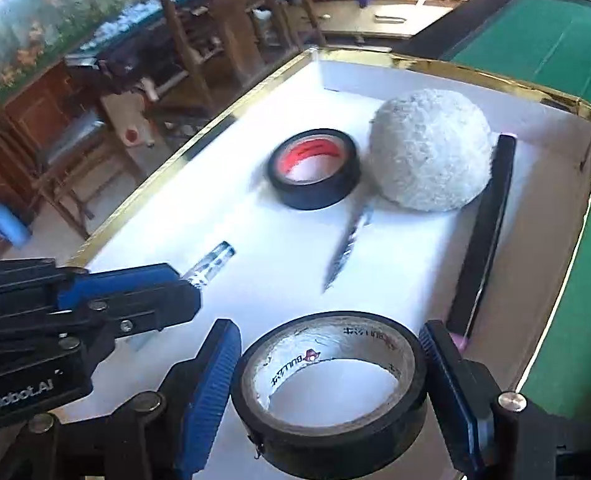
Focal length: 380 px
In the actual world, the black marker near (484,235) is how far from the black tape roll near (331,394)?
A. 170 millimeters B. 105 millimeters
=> B
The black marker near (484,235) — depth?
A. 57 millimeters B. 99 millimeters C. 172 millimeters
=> C
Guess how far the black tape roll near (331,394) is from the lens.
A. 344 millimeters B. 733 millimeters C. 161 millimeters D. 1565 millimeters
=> C
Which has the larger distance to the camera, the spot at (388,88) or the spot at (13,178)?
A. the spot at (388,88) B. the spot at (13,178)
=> B
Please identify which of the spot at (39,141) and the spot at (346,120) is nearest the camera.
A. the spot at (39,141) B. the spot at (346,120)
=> B
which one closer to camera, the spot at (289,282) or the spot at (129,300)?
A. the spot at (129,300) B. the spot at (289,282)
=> A
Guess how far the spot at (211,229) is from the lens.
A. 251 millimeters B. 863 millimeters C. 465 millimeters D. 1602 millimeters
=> A
